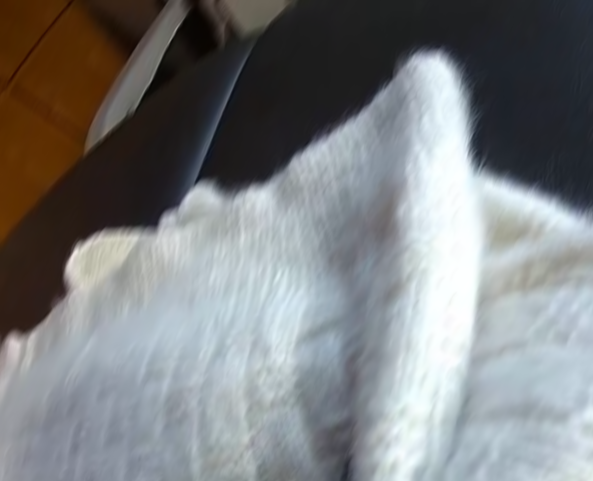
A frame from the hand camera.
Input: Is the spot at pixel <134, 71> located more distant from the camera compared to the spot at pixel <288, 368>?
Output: yes
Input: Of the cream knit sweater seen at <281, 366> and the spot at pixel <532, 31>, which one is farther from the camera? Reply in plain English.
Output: In terms of distance to the camera, between the spot at pixel <532, 31> and the cream knit sweater seen at <281, 366> the larger belongs to the spot at pixel <532, 31>.
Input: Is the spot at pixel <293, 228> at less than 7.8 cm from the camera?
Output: no
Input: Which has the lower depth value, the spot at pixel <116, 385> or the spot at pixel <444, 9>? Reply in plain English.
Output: Comparing the spot at pixel <116, 385> and the spot at pixel <444, 9>, the smaller distance from the camera belongs to the spot at pixel <116, 385>.
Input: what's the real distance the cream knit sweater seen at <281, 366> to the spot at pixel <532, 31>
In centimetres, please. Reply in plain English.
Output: The 3D distance between the cream knit sweater seen at <281, 366> and the spot at pixel <532, 31> comes to 17.5 cm.
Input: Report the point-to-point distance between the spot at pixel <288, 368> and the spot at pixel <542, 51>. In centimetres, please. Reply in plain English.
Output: Straight-line distance, the spot at pixel <288, 368> to the spot at pixel <542, 51>: 16.1 cm.
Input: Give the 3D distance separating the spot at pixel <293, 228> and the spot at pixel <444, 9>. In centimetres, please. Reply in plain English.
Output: The straight-line distance between the spot at pixel <293, 228> and the spot at pixel <444, 9> is 16.4 cm.
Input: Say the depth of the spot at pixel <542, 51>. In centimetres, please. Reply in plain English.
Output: In camera coordinates, the spot at pixel <542, 51> has a depth of 19.0 cm.
